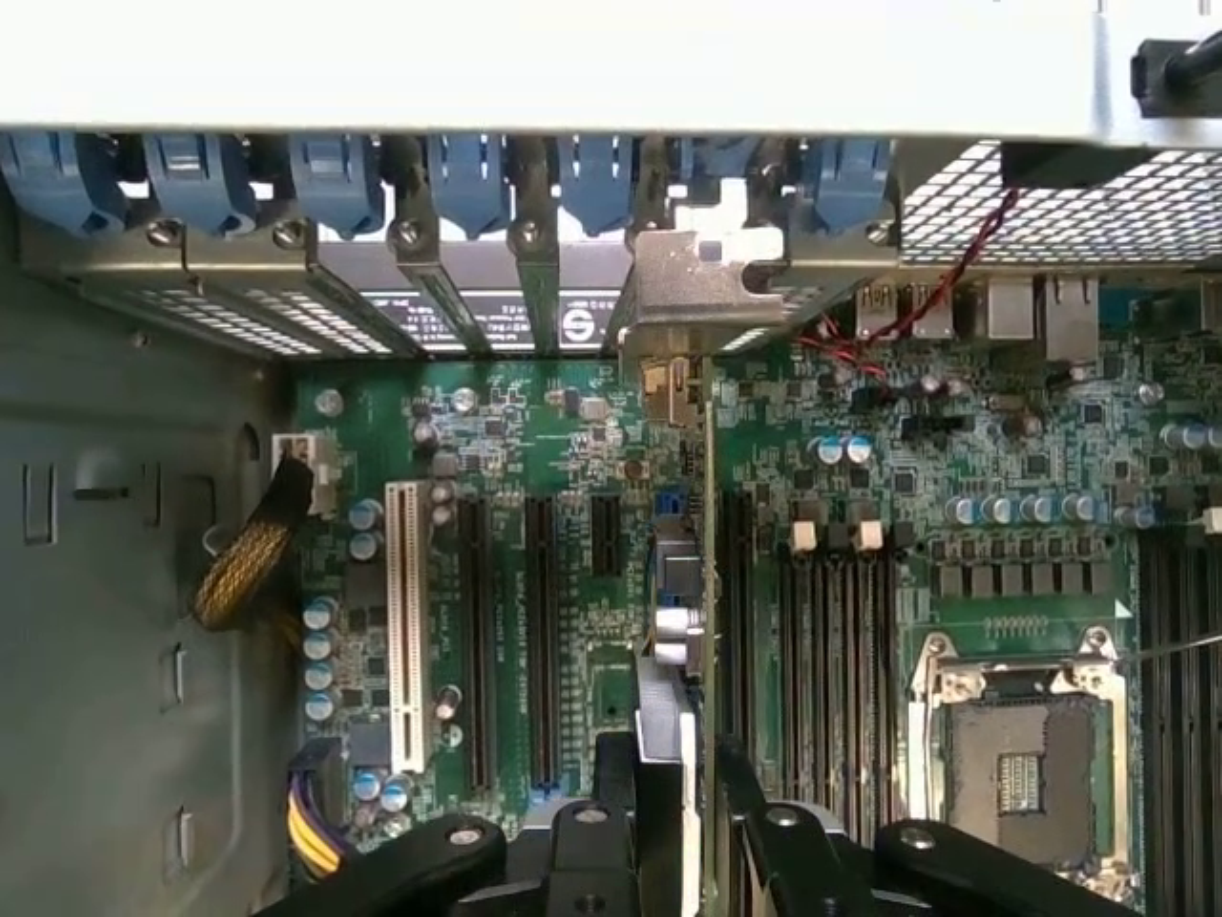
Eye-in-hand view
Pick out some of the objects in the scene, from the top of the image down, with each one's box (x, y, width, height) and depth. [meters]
1. blue plastic clip: [0, 132, 128, 105]; 0.110 m
2. blue plastic clip: [143, 134, 115, 103]; 0.111 m
3. blue plastic clip: [288, 134, 98, 105]; 0.114 m
4. blue plastic clip: [428, 134, 84, 107]; 0.115 m
5. blue plastic clip: [558, 136, 76, 101]; 0.115 m
6. blue plastic clip: [680, 138, 80, 43]; 0.122 m
7. blue plastic clip: [800, 139, 92, 96]; 0.118 m
8. green motherboard: [296, 334, 926, 568]; 0.245 m
9. white PCI slot: [386, 481, 44, 293]; 0.223 m
10. black memory slot: [718, 491, 38, 267]; 0.237 m
11. black memory slot: [590, 495, 34, 82]; 0.236 m
12. black memory slot: [523, 497, 38, 288]; 0.236 m
13. black memory slot: [456, 499, 40, 292]; 0.231 m
14. blue cylindrical capacitor: [348, 499, 36, 32]; 0.230 m
15. black memory slot: [1138, 531, 84, 382]; 0.246 m
16. black memory slot: [777, 546, 34, 254]; 0.239 m
17. black memory slot: [804, 554, 93, 287]; 0.241 m
18. blue cylindrical capacitor: [302, 596, 36, 34]; 0.226 m
19. blue cylindrical capacitor: [351, 770, 31, 32]; 0.226 m

